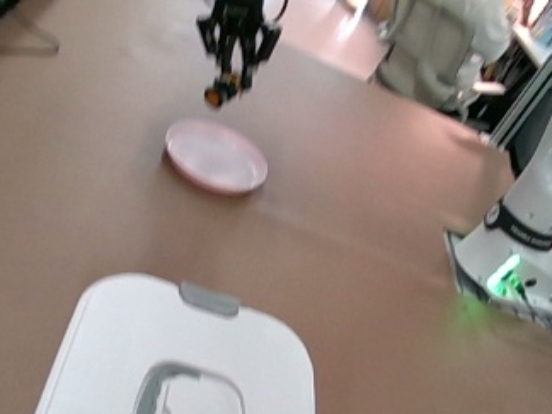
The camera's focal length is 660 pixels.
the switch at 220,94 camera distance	0.971 metres
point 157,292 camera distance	0.658 metres
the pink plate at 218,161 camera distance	1.147 metres
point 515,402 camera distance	0.992 metres
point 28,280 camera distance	0.791 metres
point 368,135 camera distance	1.538 metres
